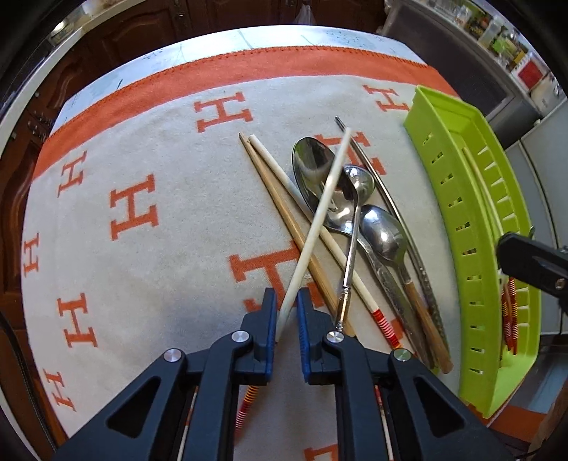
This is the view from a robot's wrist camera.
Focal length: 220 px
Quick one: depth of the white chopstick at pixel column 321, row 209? 131 millimetres
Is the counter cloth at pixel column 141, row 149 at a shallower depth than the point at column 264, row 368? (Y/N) N
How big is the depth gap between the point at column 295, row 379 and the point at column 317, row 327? 35 millimetres
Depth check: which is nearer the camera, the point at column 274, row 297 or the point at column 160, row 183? The point at column 274, row 297
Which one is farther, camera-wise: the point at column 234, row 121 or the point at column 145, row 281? The point at column 234, row 121
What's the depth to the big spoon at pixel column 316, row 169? 131 millimetres
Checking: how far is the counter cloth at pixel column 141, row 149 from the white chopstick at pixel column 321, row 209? 161 millimetres
